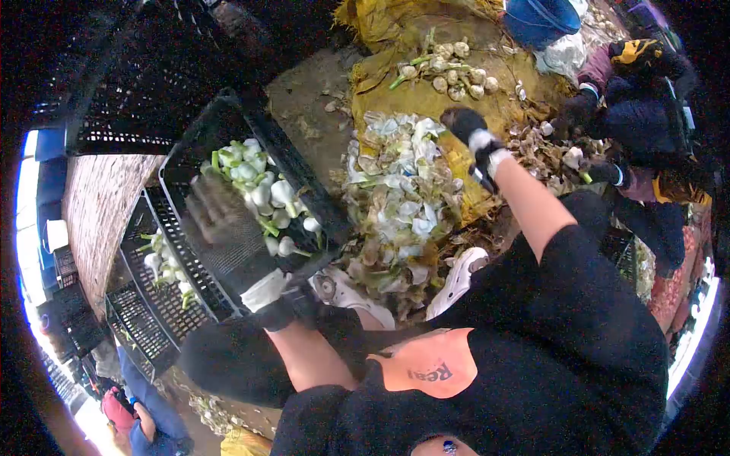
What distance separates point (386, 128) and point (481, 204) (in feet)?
1.13

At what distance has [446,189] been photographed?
0.61 metres

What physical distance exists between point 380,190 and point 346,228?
0.13m

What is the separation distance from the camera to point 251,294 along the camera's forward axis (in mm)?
246

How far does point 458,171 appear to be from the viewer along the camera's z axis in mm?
604

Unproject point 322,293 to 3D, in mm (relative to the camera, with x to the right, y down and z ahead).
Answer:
(-121, 183, 588)

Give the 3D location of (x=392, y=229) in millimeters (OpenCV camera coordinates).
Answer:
(58, 14, 562)

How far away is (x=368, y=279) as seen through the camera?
60.0 centimetres

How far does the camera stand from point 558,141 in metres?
0.56

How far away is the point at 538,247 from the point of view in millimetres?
262

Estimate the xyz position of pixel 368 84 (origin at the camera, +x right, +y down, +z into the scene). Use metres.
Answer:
(0.001, -0.396, 0.582)

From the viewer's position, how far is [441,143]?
1.942 feet

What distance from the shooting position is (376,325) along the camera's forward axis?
55.4cm

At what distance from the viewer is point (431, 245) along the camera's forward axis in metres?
0.61
